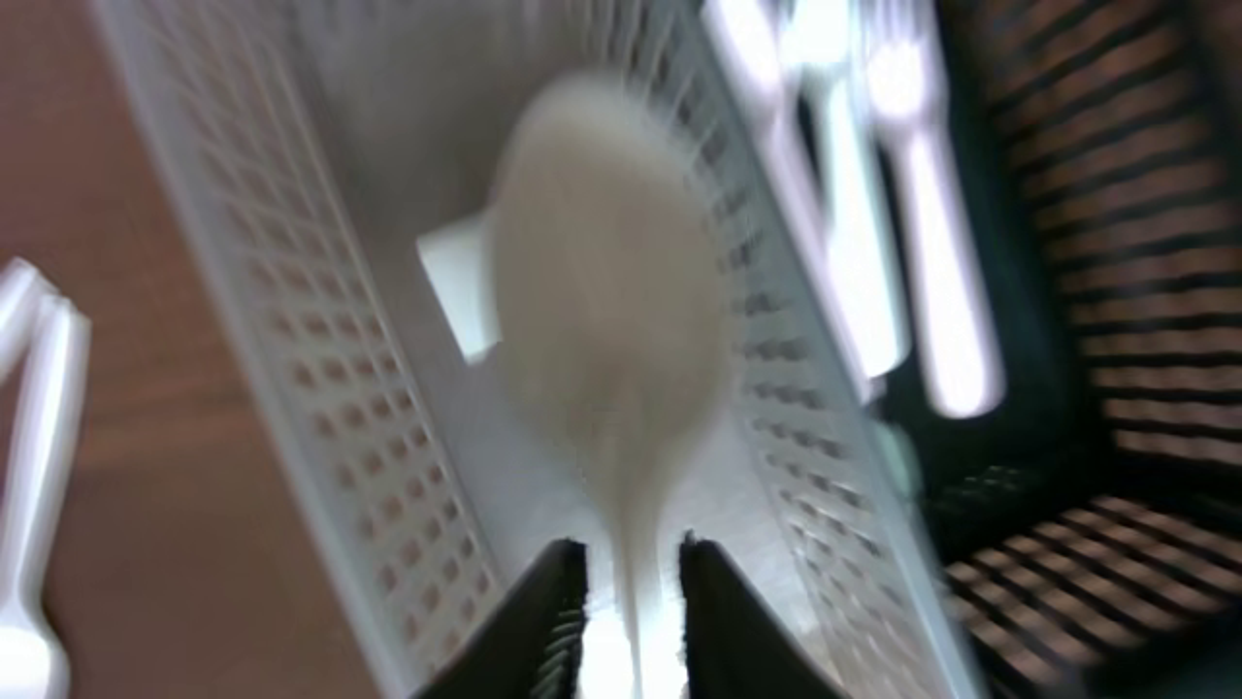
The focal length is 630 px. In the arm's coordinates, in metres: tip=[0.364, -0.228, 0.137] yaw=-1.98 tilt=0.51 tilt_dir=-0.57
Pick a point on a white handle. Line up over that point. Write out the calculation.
White handle: pixel (963, 377)
Where the gripper would land: (588, 459)
Gap right in the image ≈ 0.140 m
Gap up in the image ≈ 0.030 m
Image right, in the arm's axes = (cos(yaw), sin(yaw)) = (cos(-1.98), sin(-1.98)) = (-0.398, -0.917)
Image up, in the arm's axes = (-sin(yaw), cos(yaw)) = (0.917, -0.398)
Move = gap right * image right + gap up * image up = 0.140 * (-0.398, -0.917) + 0.030 * (0.917, -0.398) = (-0.028, -0.140) m
Goal = tip + move = (0.364, -0.228) + (-0.028, -0.140) = (0.336, -0.368) m
Distance to move = sqrt((-0.028)^2 + (-0.140)^2) = 0.143 m
Lined up before the move (within 0.02 m)? 0.143 >= 0.02, so no
